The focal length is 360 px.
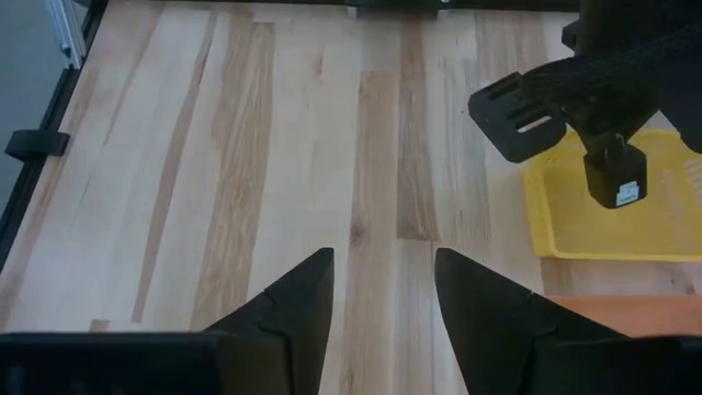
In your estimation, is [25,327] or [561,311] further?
[25,327]

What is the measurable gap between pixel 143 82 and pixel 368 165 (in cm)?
27.0

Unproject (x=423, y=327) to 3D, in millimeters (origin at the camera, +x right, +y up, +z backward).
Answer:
(60, -109, -306)

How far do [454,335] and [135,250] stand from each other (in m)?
0.33

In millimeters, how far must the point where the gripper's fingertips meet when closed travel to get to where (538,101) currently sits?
152

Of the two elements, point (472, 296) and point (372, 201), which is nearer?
point (472, 296)

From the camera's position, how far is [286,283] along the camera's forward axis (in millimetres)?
79

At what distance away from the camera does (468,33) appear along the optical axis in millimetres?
414

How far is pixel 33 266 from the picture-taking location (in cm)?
32.8

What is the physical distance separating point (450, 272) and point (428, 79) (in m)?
0.34

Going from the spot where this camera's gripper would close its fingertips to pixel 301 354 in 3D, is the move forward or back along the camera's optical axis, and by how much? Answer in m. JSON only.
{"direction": "back", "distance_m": 0.042}

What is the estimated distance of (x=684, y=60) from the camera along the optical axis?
171mm

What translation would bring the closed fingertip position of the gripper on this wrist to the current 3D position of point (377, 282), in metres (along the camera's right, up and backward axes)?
(0.011, -0.054, -0.210)

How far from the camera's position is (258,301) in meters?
0.07

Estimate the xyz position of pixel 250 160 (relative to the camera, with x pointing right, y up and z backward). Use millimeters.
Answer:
(-104, 40, -362)

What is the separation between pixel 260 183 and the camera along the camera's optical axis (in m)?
0.35

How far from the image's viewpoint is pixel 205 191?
0.35 meters

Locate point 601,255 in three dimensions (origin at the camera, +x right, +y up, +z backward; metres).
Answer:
(0.187, -0.041, -0.268)

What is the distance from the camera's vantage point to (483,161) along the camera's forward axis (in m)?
0.36

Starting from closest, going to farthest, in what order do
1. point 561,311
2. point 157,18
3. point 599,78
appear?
point 561,311 < point 599,78 < point 157,18

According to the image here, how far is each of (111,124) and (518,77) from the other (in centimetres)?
39.4

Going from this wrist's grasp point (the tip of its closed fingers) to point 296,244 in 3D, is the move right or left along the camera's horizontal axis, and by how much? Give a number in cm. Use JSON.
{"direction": "left", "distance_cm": 6.3}

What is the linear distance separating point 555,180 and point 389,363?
23.2 centimetres

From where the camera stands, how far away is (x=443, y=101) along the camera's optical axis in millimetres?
383

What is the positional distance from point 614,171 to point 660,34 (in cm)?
11.4

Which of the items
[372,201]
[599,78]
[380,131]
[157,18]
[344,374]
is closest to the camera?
[599,78]
